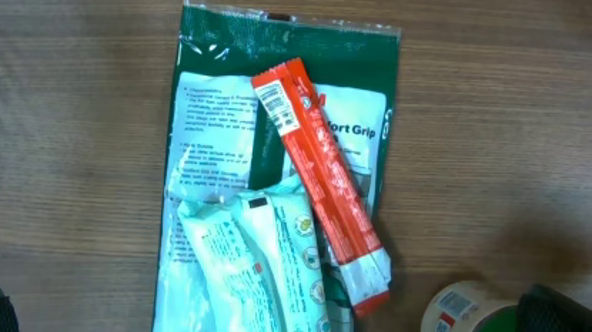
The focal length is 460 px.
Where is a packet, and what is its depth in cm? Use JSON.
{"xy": [251, 237], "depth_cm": 25.6}
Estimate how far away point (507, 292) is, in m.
0.306
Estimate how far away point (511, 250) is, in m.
0.307
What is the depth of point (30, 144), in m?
0.287
